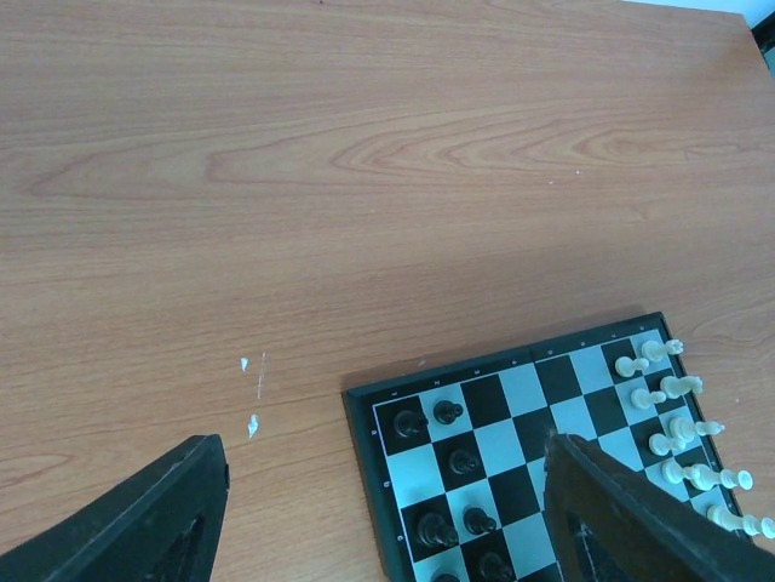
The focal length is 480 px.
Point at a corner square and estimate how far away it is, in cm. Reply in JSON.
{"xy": [486, 399], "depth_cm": 32.7}
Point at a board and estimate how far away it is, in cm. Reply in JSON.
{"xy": [561, 384], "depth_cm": 34.9}
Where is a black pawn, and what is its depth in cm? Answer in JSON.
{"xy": [477, 521], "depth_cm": 29.1}
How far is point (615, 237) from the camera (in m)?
0.431
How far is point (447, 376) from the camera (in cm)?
32.3
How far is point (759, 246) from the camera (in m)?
0.489
